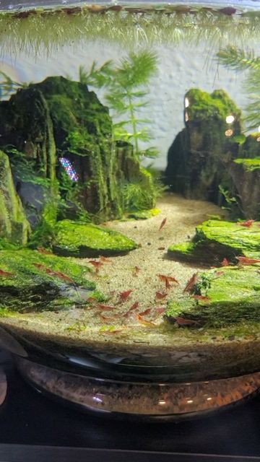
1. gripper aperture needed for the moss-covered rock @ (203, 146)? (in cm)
8.1 centimeters.
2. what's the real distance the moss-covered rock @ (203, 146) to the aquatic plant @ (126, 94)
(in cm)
11.7 centimeters.
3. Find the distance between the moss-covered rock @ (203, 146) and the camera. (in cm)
89.7 centimeters.
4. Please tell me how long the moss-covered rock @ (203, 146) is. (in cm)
13.9 centimeters.
